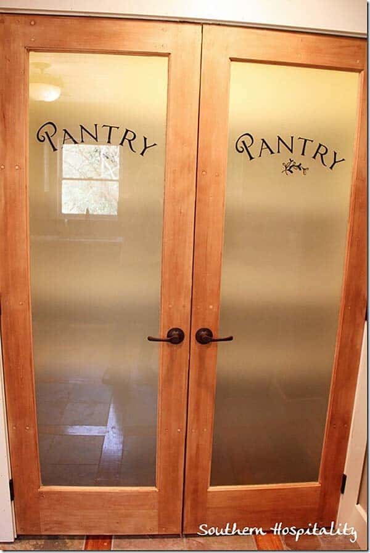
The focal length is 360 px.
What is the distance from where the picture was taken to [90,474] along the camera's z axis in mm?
1607

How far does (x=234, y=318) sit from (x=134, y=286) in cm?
45

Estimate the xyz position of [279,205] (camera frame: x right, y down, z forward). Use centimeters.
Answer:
(39, -29, 147)

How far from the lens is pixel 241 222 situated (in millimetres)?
1461

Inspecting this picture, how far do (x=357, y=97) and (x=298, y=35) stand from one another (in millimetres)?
332

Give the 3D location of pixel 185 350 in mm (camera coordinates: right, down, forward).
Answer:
(4, 311, 1493)

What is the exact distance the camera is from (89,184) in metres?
1.40

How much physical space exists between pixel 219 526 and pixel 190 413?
1.91 ft

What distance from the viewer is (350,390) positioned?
63.2 inches

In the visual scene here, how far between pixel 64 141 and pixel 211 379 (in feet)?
3.70

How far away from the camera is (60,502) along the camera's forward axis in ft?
5.24

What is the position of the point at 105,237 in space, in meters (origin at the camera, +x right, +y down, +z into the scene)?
(-0.32, -0.16, 1.44)

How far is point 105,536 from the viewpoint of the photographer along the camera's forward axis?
162 cm

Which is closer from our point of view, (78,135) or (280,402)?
(78,135)

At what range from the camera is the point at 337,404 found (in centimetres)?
161

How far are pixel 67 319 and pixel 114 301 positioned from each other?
210 millimetres

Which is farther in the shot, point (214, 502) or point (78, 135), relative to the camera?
point (214, 502)

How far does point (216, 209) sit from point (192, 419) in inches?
35.4

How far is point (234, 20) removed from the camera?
1290 millimetres

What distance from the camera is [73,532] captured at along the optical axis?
5.31 ft
